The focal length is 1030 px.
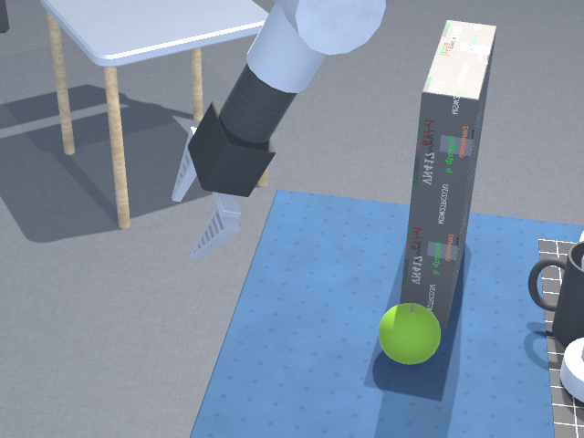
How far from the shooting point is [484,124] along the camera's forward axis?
2914 millimetres

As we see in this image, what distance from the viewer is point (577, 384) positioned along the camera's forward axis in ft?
3.566

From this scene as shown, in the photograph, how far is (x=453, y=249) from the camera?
112.2cm

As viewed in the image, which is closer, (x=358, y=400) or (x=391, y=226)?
(x=358, y=400)

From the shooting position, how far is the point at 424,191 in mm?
1089

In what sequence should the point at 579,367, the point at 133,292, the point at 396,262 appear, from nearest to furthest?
the point at 579,367 → the point at 396,262 → the point at 133,292

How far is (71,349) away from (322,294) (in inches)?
40.77

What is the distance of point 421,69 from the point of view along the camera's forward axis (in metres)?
3.180

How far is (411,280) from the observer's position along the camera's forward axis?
116.1 cm

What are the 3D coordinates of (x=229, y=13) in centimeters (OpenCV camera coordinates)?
(-14.5, -47.9, 239.7)

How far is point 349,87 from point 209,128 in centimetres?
235.2

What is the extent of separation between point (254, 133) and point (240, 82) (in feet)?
0.124

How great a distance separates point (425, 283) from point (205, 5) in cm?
144.2

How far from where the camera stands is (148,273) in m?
2.340

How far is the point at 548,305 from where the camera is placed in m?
1.181

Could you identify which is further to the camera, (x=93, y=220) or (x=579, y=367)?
(x=93, y=220)

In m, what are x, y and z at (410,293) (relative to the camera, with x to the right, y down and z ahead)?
(0.134, 0.085, 1.172)
